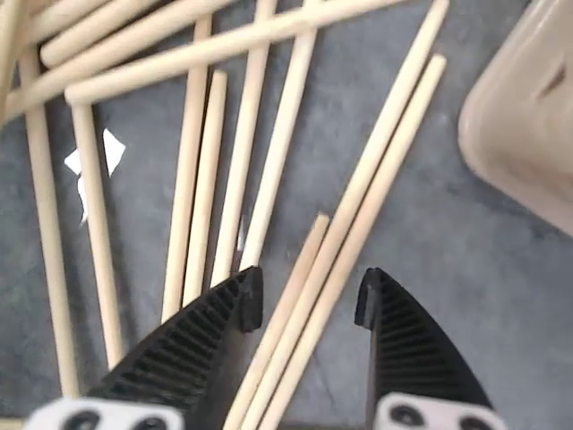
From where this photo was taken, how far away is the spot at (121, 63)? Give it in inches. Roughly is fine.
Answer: 5
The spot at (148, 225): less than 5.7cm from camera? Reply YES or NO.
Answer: NO
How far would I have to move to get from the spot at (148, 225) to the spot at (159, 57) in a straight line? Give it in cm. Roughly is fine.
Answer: 6
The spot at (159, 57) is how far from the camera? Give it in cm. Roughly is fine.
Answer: 12
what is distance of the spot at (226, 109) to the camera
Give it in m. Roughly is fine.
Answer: 0.13
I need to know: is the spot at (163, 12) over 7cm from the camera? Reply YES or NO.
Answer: YES
